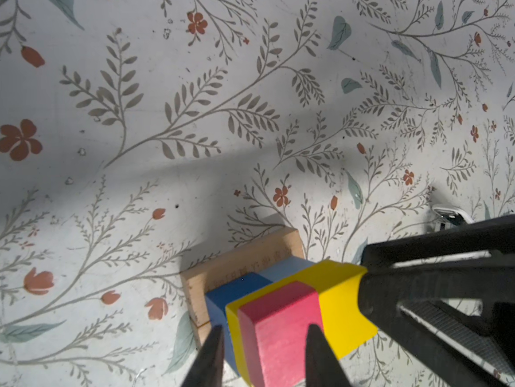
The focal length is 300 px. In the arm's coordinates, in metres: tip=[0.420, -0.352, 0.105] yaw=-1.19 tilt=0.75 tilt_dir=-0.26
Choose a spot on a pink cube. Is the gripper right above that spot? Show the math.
Pink cube: pixel (278, 334)
Going straight down, the gripper lands at: (233, 322)
Gap right in the image ≈ 0.013 m
Gap up in the image ≈ -0.004 m
Image right, in the arm's axes = (cos(yaw), sin(yaw)) = (cos(-1.19), sin(-1.19)) = (0.372, -0.928)
Image up, in the arm's axes = (-sin(yaw), cos(yaw)) = (0.928, 0.372)
Move = gap right * image right + gap up * image up = 0.013 * (0.372, -0.928) + (-0.004) * (0.928, 0.372) = (0.001, -0.014) m
Goal = tip + move = (0.420, -0.352) + (0.001, -0.014) = (0.421, -0.366) m
Distance to move = sqrt(0.001^2 + (-0.014)^2) = 0.014 m
Lined up (within 0.02 m)? 0.014 < 0.02, so yes
